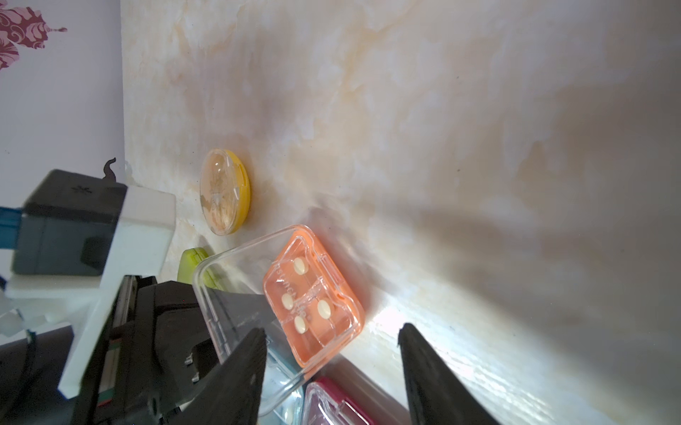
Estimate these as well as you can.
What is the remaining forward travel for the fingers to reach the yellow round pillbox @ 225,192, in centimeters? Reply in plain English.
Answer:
The forward offset of the yellow round pillbox @ 225,192 from the gripper's fingertips along the gripper's axis is 14 centimeters.
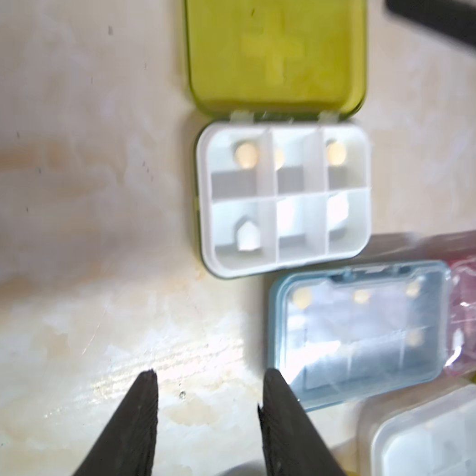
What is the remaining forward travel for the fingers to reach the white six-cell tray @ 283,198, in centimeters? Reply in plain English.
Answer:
The forward offset of the white six-cell tray @ 283,198 from the gripper's fingertips along the gripper's axis is 8 centimeters.
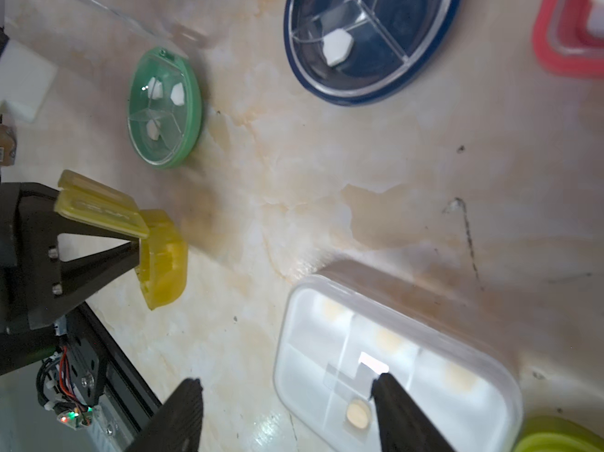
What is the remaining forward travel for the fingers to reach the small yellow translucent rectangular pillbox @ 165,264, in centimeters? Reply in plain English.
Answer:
The forward offset of the small yellow translucent rectangular pillbox @ 165,264 from the gripper's fingertips along the gripper's axis is 10 centimeters.
